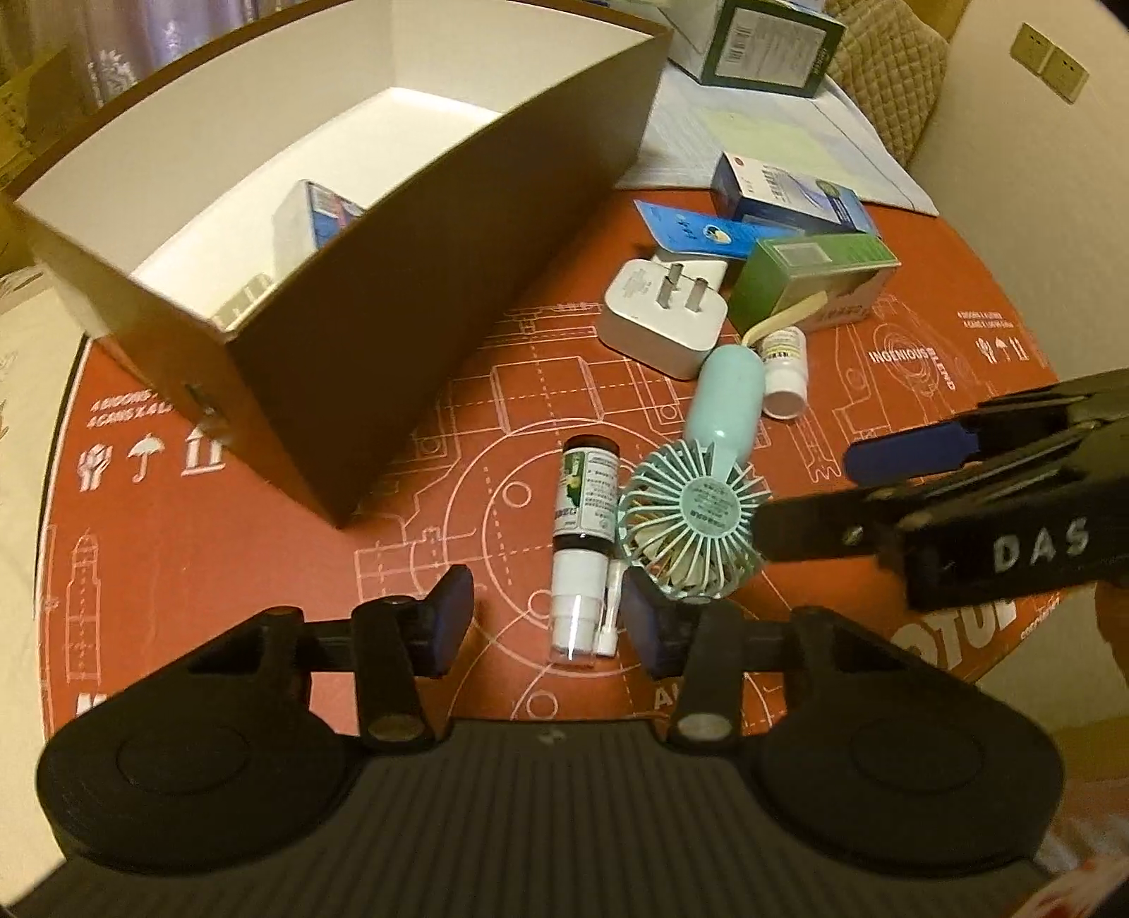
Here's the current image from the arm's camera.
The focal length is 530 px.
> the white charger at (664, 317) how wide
0.059 m
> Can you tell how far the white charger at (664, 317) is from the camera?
0.244 m
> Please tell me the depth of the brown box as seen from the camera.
0.351 m
